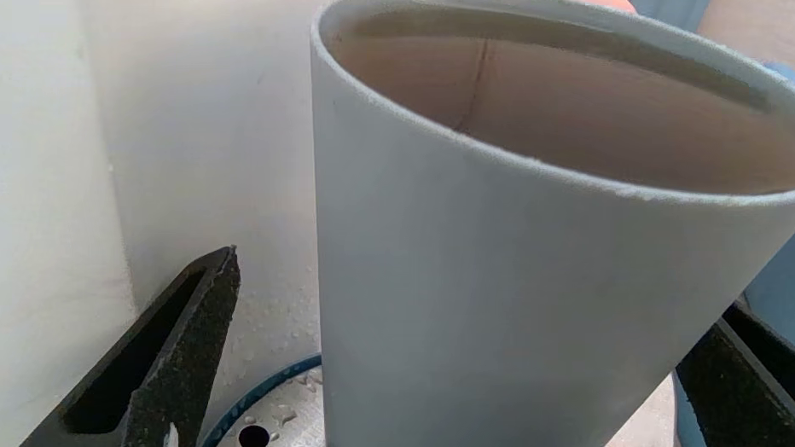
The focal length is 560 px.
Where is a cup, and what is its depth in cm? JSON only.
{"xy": [525, 119], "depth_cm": 10.7}
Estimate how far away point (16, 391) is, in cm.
9.5
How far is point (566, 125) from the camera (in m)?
0.10
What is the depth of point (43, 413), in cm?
10.1
